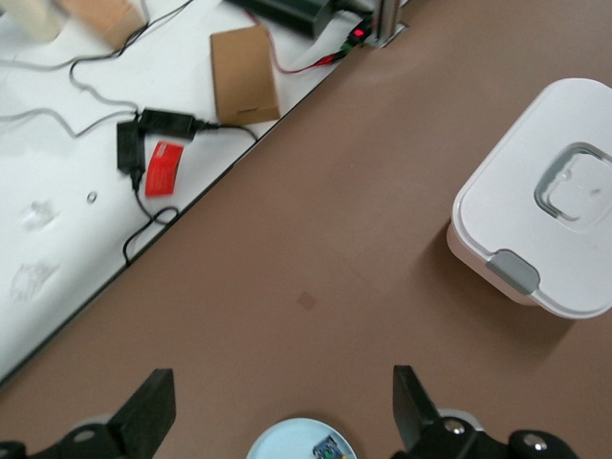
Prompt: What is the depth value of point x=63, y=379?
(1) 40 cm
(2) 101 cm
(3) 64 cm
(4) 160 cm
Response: 3

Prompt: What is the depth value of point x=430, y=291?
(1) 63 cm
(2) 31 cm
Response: 1

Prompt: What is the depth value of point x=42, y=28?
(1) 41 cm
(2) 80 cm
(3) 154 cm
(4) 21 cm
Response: 2

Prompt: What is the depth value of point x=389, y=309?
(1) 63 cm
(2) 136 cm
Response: 1

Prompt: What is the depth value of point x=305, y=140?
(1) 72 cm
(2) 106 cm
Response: 1

